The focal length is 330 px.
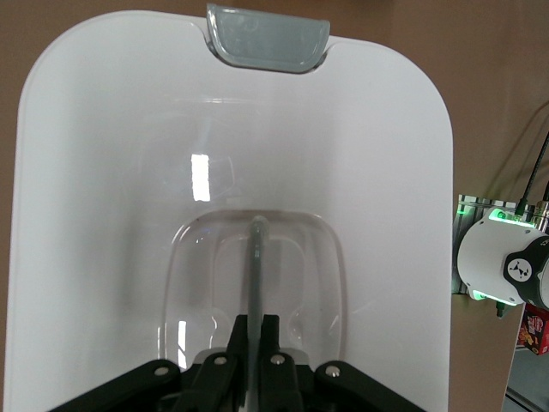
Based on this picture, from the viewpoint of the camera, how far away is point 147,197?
0.600ft

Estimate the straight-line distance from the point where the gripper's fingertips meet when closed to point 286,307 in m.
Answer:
0.036

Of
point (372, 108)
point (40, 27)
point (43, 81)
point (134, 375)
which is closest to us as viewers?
point (134, 375)

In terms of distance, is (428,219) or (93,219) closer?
(93,219)

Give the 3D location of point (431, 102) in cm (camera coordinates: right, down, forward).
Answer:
(8.7, -6.1, 18.8)

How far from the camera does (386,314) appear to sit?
198 mm

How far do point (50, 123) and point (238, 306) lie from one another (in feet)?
0.437

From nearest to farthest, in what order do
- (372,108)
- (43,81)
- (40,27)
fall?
(43,81) < (372,108) < (40,27)

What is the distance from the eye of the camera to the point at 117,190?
17.7cm

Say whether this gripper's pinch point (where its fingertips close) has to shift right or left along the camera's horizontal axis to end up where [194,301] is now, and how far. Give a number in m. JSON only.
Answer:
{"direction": "left", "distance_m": 0.037}

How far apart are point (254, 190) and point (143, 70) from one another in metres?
0.085

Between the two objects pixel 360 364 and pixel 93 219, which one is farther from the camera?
pixel 360 364

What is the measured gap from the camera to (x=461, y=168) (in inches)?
24.14

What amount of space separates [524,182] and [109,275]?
796 mm

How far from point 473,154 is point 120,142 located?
63.6cm

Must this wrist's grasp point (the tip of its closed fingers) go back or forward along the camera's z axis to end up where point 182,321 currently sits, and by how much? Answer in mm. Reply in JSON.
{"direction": "forward", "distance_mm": 24}

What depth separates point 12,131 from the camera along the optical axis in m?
0.345

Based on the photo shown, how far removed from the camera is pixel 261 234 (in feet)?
0.606

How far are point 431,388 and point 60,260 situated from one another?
0.212 meters

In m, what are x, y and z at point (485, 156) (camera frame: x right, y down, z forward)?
(0.399, -0.102, 0.632)

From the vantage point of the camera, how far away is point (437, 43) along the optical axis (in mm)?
552

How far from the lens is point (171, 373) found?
0.108 m

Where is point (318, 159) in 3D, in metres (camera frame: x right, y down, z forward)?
(0.024, -0.030, 0.195)

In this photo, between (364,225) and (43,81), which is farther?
(364,225)

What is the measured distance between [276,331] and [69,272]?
0.108m

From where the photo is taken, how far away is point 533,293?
1.716 ft

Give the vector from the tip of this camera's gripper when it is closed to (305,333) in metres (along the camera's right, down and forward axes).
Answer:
(0.027, 0.011, 0.033)
